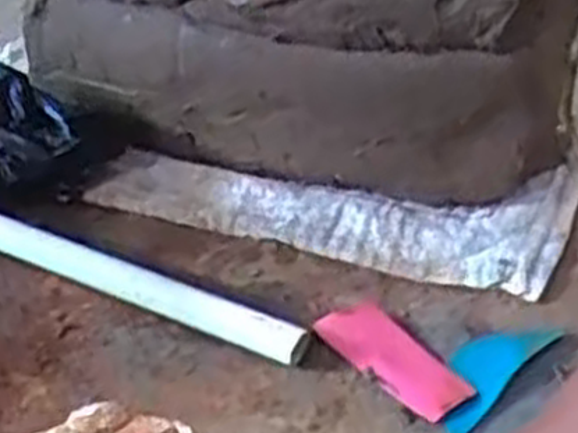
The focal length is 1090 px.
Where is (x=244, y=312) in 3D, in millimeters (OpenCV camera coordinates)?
(-30, 64, 729)

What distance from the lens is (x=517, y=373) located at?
70.3 centimetres

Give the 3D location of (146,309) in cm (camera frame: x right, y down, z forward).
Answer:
(-9.9, 6.5, 75.0)

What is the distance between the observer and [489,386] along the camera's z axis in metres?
0.696

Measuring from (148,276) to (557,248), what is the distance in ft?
0.959

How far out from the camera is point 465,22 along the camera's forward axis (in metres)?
0.736

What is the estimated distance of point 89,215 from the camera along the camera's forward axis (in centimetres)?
83.1

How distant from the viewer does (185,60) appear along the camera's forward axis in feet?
2.665

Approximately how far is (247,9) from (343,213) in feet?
0.556

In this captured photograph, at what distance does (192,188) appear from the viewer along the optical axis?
2.797 ft

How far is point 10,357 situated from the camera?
70.6 cm

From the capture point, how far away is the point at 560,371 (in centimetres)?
70.7

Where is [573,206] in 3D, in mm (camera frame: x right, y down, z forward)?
(206, -6, 842)

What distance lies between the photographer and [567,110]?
37.11 inches

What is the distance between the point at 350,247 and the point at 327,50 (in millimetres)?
142

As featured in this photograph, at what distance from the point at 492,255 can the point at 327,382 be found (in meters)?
0.174
